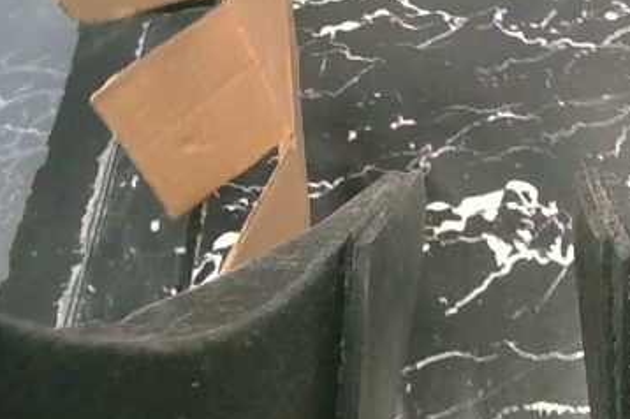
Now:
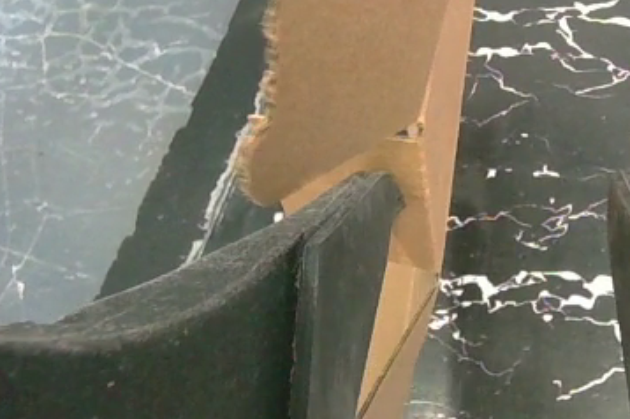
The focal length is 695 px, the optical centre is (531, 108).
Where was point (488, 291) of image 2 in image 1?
hidden
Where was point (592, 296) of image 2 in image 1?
[462, 219]
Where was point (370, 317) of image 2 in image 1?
moved
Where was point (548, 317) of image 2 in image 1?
[426, 247]
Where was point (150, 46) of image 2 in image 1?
out of view
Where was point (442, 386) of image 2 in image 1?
hidden
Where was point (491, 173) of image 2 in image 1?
[352, 135]
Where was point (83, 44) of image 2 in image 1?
out of view
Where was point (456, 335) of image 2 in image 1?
hidden
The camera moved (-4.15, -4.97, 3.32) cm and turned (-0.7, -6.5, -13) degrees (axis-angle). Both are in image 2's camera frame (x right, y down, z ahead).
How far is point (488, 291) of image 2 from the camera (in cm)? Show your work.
In image 1: hidden, so can't triangulate
Estimated depth: about 39.7 cm
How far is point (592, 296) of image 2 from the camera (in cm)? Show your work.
In image 1: (462, 219)
Lens distortion: small
Without the rotation = (462, 219) rotated by (0.7, 6.5, 13) degrees = (518, 200)
Parallax in y = 200 - 296 = -96 px
Pixels from centre = 200 - 108 = 92 px
Depth = (focal length * move down - pixels from centre * move ahead) / parallax = (695 * (-4.97) - 92 * 3.32) / (-96) = (-3454.15 - 305.44) / (-96) = -3759.59 / (-96) = 39.2 cm
